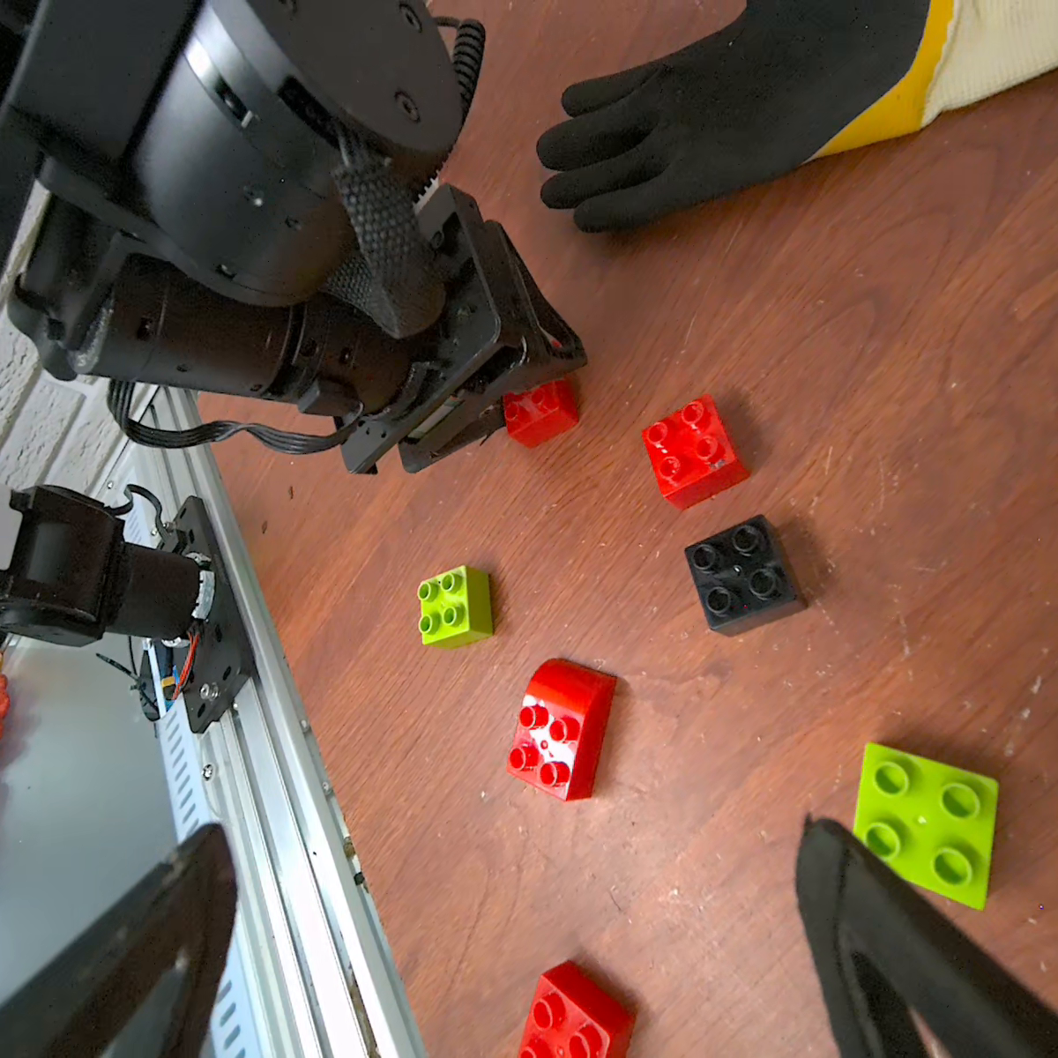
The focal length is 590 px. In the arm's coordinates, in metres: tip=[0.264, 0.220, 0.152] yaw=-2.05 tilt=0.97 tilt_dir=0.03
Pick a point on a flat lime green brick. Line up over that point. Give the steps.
Flat lime green brick: pixel (927, 826)
Spot straight below the gripper: (763, 801)
Offset right in the image ≈ 0.048 m
Offset up in the image ≈ -0.002 m
Image right, in the arm's axes = (cos(yaw), sin(yaw)) = (cos(-2.05), sin(-2.05)) = (-0.461, -0.887)
Image up, in the arm's axes = (-sin(yaw), cos(yaw)) = (0.887, -0.461)
Move = offset right × image right + offset up × image up = 0.048 × (-0.461, -0.887) + (-0.002) × (0.887, -0.461) = (-0.024, -0.042) m
New position = tip + move = (0.264, 0.220) + (-0.024, -0.042) = (0.240, 0.178) m
Length of the move = √((-0.024)² + (-0.042)²) = 0.048 m
Lined up before moving (within 0.02 m)? 0.048 ≥ 0.02, so no
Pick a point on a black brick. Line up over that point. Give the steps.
Black brick: pixel (745, 574)
Spot straight below the gripper: (763, 801)
Offset right in the image ≈ 0.007 m, ignoring height (the point only appears left of the landing spot because of the viewpoint)
Offset up in the image ≈ 0.071 m
Image right, in the arm's axes = (cos(yaw), sin(yaw)) = (cos(-2.05), sin(-2.05)) = (-0.461, -0.887)
Image up, in the arm's axes = (-sin(yaw), cos(yaw)) = (0.887, -0.461)
Move = offset right × image right + offset up × image up = 0.007 × (-0.461, -0.887) + 0.071 × (0.887, -0.461) = (0.060, -0.039) m
New position = tip + move = (0.264, 0.220) + (0.060, -0.039) = (0.324, 0.181) m
Length of the move = √(0.060² + (-0.039)²) = 0.072 m
Lined up before moving (within 0.02 m)? 0.072 ≥ 0.02, so no
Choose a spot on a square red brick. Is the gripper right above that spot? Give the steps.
Square red brick: pixel (694, 454)
Spot straight below the gripper: (763, 801)
Offset right in the image ≈ -0.008 m
Offset up in the image ≈ 0.119 m
Image right, in the arm's axes = (cos(yaw), sin(yaw)) = (cos(-2.05), sin(-2.05)) = (-0.461, -0.887)
Image up, in the arm's axes = (-sin(yaw), cos(yaw)) = (0.887, -0.461)
Move = offset right × image right + offset up × image up = -0.008 × (-0.461, -0.887) + 0.119 × (0.887, -0.461) = (0.109, -0.048) m
New position = tip + move = (0.264, 0.220) + (0.109, -0.048) = (0.373, 0.172) m
Length of the move = √(0.109² + (-0.048)²) = 0.119 m
Lined up (within 0.02 m)? 0.119 ≥ 0.02, so no
